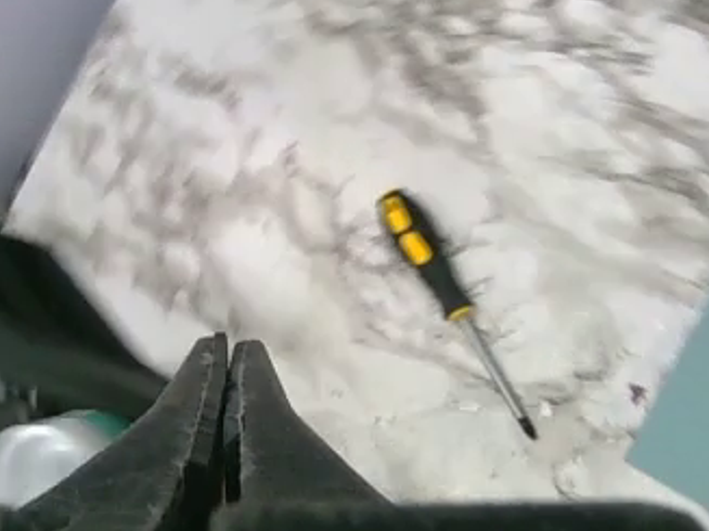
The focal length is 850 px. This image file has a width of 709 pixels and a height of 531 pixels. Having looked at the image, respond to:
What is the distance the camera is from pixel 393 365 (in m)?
0.500

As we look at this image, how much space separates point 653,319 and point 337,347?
0.182m

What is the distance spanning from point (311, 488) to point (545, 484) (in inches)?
15.09

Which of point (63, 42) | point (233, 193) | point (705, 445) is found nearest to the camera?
point (705, 445)

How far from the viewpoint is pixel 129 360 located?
0.586ft

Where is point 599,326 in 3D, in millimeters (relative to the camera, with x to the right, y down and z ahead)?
(122, 30, 444)

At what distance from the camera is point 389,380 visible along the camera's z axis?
1.636 feet

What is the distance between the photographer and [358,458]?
50.0cm

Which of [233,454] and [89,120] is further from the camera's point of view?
[89,120]

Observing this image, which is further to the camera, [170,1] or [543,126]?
[170,1]

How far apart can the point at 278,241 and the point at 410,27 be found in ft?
0.526

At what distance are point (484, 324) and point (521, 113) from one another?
0.393 ft

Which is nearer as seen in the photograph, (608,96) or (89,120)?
(608,96)

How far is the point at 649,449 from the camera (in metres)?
0.421

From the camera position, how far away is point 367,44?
0.552 metres

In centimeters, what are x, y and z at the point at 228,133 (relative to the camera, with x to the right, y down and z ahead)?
(-9.1, -9.5, 60.2)

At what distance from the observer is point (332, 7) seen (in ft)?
1.880

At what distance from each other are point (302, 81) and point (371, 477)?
0.866 feet

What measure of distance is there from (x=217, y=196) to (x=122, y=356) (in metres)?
0.423

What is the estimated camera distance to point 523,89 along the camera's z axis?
489 millimetres

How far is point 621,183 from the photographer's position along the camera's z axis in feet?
1.480

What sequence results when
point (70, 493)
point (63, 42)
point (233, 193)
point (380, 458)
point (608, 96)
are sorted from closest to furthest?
point (70, 493)
point (608, 96)
point (380, 458)
point (233, 193)
point (63, 42)

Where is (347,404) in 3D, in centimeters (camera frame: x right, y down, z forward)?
(-0.5, 8.2, 51.1)
